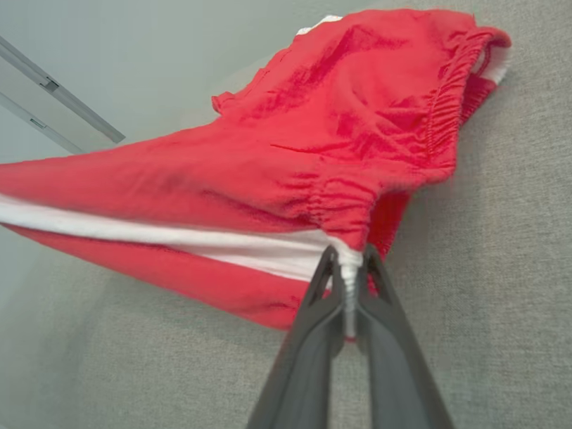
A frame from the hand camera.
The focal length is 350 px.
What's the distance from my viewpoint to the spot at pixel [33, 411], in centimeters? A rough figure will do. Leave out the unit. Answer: 34
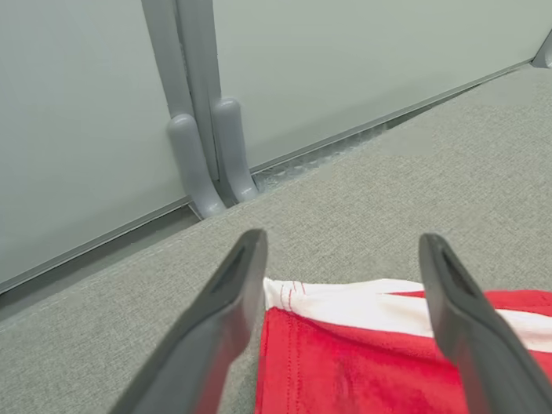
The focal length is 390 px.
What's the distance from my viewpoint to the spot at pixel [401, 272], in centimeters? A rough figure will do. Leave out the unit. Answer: 25
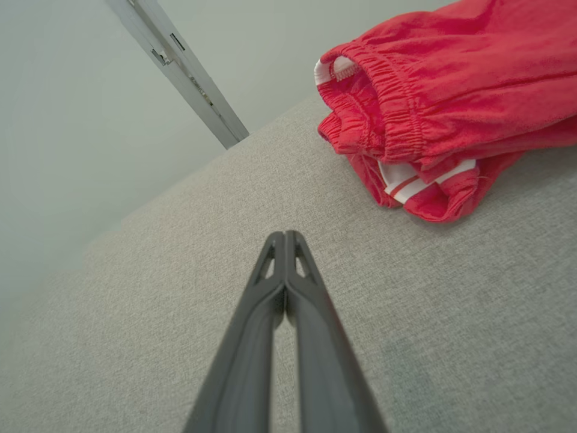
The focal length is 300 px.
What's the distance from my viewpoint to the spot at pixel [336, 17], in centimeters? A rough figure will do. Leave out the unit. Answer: 60
